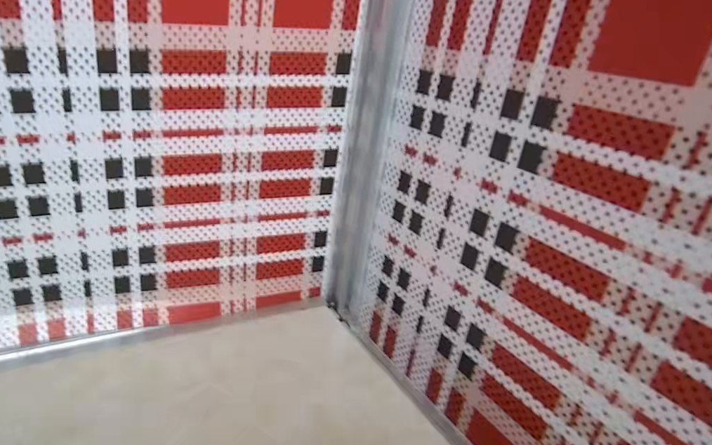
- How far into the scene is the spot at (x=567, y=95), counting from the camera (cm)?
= 41.1
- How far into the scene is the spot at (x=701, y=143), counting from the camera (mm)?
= 349
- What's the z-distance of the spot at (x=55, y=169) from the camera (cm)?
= 42.4
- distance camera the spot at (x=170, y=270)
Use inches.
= 21.1
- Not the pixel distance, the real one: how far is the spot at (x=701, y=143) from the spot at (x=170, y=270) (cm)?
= 47.2
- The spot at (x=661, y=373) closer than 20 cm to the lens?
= no
